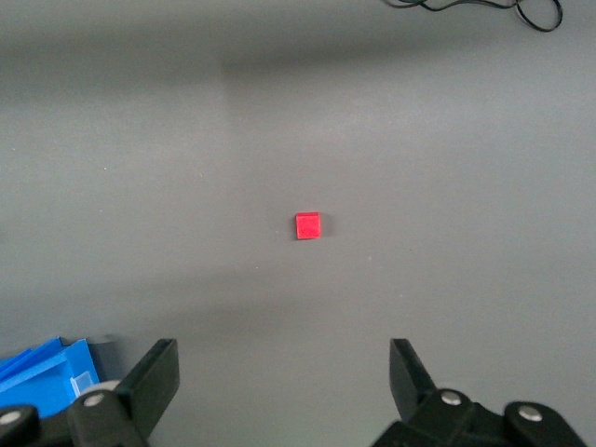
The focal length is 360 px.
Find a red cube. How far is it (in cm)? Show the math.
Location: (307, 221)
Endpoints: (308, 212), (308, 238)
Size in pixels = 238 - 212 = 26 px
Real size ≈ 4.2 cm
Distance = focal length · real size / size in pixels = 360 · 4.2 / 26 = 58.2 cm
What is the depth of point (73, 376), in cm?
56.2
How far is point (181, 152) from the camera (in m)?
0.57
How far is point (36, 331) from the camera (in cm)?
62.3
